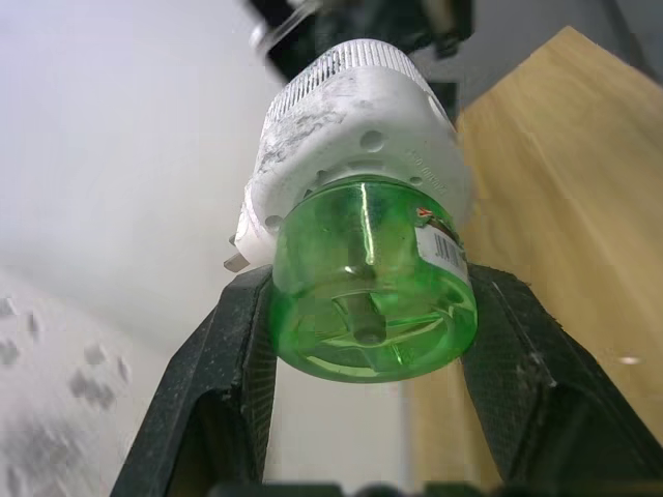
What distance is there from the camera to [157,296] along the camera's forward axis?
0.265m

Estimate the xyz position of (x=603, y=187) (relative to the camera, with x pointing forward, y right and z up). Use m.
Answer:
(0.325, 0.217, 0.047)

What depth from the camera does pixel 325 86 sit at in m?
0.095

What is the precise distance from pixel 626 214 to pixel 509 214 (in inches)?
4.41

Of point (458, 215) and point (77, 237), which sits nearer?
point (458, 215)

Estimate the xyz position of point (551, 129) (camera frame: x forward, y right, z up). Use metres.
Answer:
(0.417, 0.225, 0.119)

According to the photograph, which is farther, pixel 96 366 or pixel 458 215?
pixel 96 366

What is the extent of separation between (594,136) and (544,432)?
38.5 cm

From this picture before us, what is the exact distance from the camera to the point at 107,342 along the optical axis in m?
0.225

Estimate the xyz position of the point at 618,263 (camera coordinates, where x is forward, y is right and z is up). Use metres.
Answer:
(0.280, 0.199, -0.011)

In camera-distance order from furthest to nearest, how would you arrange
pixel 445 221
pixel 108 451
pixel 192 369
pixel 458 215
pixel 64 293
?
pixel 64 293
pixel 108 451
pixel 458 215
pixel 445 221
pixel 192 369

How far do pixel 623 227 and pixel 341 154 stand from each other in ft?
0.954

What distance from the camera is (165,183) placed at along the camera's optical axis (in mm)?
329

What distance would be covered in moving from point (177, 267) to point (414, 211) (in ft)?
0.801

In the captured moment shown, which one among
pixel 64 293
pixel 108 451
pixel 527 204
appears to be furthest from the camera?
pixel 527 204

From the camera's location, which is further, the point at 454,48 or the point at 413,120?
the point at 454,48

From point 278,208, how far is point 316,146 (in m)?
0.019

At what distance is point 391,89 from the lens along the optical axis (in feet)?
0.297

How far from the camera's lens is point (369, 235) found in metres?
0.075

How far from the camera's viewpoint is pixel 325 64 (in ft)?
0.335

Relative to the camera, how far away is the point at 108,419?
0.181 m

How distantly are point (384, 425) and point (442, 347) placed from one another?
0.283 meters

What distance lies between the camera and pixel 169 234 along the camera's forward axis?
0.991ft
